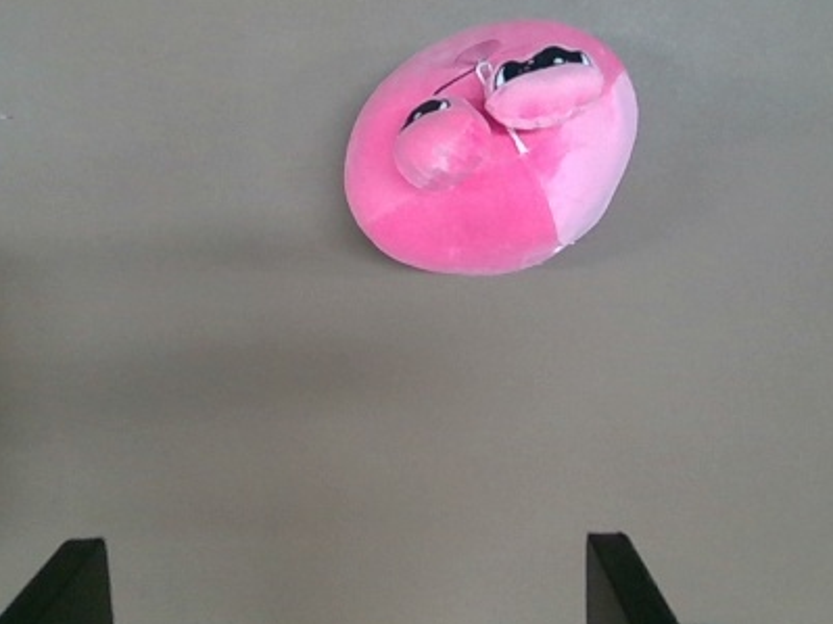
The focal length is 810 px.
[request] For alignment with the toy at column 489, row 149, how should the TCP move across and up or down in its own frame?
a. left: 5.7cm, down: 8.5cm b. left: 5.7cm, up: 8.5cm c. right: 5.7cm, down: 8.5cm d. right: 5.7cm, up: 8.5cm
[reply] d. right: 5.7cm, up: 8.5cm
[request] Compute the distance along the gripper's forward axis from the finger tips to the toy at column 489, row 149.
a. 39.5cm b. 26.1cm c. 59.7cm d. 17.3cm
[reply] b. 26.1cm
